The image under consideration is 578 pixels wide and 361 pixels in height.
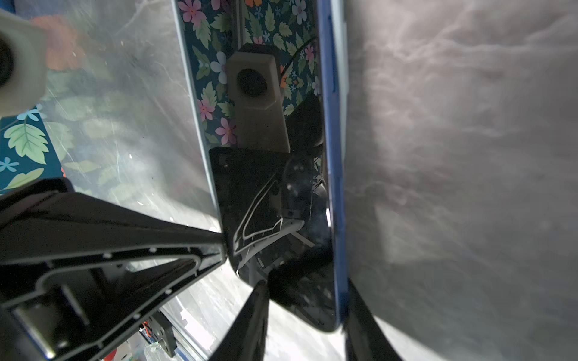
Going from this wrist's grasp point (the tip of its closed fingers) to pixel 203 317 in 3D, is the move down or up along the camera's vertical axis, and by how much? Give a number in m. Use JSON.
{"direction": "down", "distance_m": 0.092}

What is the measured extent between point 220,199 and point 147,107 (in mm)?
104

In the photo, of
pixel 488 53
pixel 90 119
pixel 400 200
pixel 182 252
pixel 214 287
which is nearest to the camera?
pixel 488 53

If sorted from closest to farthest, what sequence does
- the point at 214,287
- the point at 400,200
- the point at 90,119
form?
the point at 400,200 < the point at 214,287 < the point at 90,119

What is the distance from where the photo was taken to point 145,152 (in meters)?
0.17

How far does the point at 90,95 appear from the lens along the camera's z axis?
0.20 metres

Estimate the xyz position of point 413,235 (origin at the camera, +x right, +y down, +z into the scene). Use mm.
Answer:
(39, 20, 71)

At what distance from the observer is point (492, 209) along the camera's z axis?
0.06 metres

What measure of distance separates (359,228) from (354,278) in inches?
0.98

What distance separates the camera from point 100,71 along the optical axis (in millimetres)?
170

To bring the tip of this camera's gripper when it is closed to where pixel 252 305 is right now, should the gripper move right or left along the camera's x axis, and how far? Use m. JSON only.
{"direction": "left", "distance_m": 0.017}

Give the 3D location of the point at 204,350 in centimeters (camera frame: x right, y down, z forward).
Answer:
(-12.1, 20.4, 24.9)

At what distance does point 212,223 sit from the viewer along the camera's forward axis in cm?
14.5

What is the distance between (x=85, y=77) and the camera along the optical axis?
0.19 m

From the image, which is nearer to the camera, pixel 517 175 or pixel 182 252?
pixel 517 175

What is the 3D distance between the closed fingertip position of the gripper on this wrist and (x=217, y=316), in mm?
147

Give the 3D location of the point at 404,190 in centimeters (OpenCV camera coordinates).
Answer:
(3.4, 0.5, 6.8)

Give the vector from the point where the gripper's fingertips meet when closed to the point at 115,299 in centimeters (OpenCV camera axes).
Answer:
(-9.2, 0.8, 0.6)

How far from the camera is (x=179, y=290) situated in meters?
0.11

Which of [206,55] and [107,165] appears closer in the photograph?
[206,55]

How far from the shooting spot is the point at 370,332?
0.200 feet

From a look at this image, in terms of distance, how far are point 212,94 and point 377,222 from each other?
0.08 m

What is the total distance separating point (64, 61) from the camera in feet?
0.69

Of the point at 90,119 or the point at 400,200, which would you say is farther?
the point at 90,119

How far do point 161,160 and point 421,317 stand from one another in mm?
187

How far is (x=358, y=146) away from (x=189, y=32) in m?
0.08

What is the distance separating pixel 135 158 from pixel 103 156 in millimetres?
95
